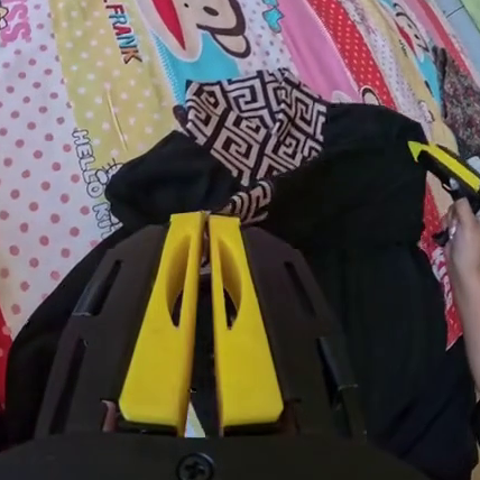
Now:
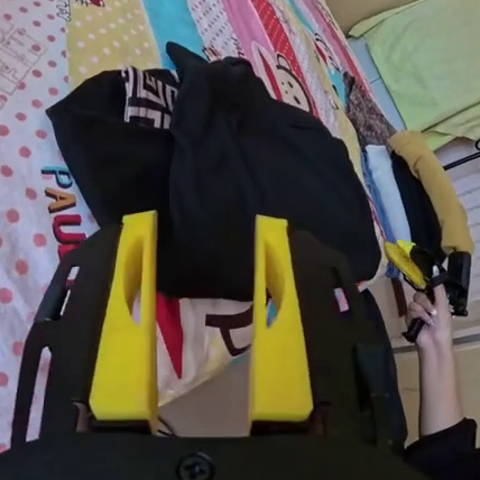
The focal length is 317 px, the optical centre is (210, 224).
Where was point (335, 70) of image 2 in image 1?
[424, 52]
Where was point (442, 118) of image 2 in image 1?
out of view
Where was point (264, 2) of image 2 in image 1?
[332, 6]
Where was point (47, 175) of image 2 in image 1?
hidden
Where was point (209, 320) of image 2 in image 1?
hidden
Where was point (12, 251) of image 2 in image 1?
out of view
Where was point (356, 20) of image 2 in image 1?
out of view
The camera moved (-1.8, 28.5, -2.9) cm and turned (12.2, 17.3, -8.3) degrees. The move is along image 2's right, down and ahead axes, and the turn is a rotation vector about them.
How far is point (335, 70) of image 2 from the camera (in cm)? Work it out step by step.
In image 1: (424, 52)
Lens distortion: too large to triangulate
Estimated depth: about 94.2 cm
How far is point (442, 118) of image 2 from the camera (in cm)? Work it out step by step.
In image 1: out of view, so can't triangulate
Estimated depth: about 179.0 cm
